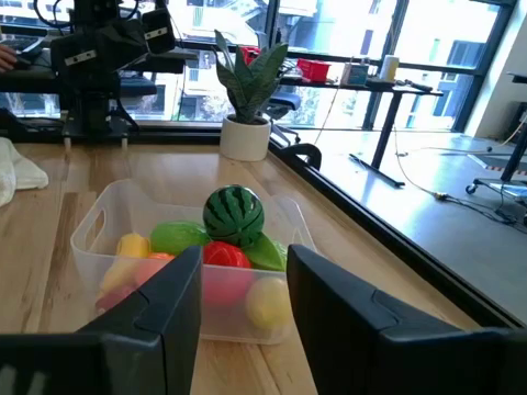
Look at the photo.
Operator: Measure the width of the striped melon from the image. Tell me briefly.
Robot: That'd be about 59 millimetres.
